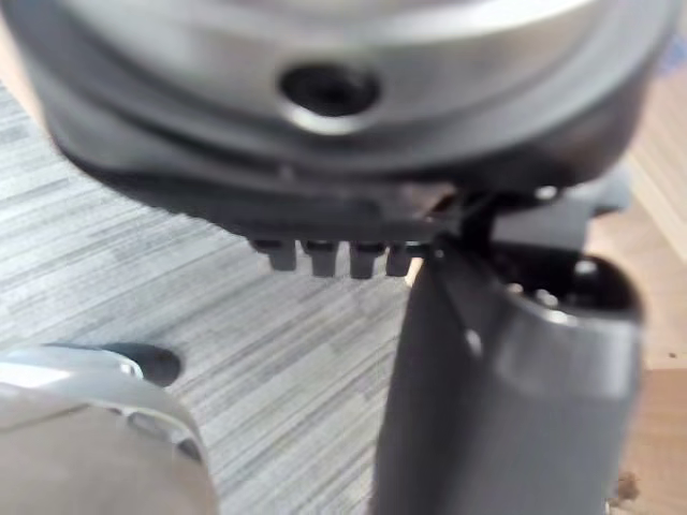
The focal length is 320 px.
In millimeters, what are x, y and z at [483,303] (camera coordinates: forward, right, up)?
(48, 19, -4)

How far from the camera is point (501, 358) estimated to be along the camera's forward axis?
45 mm

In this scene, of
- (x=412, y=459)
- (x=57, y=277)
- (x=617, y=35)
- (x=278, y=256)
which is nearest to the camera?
(x=617, y=35)

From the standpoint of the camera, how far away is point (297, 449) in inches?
22.55

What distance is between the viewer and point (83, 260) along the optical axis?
0.535m

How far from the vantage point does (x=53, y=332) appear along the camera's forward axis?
50.2 cm

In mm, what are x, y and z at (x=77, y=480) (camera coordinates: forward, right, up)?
(141, -125, -91)

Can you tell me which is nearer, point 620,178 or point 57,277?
point 620,178

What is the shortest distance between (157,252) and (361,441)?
50.9 centimetres

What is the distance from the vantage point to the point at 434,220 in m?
0.063

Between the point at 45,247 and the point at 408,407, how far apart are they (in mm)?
702

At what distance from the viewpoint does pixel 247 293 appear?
1.964 feet

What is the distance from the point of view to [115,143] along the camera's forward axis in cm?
4.7

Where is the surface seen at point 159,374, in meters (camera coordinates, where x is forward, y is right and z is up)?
(0.505, -0.311, -0.156)

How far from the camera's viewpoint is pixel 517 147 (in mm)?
45

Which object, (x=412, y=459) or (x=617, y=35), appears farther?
(x=412, y=459)

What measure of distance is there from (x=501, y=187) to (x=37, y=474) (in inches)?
7.97

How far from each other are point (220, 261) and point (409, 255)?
1.850 ft

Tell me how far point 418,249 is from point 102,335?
0.613m

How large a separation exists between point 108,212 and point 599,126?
703 mm

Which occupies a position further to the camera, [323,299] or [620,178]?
[323,299]

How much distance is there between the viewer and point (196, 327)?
563 mm

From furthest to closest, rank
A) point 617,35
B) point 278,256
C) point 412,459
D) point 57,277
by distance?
point 57,277 > point 278,256 > point 412,459 > point 617,35
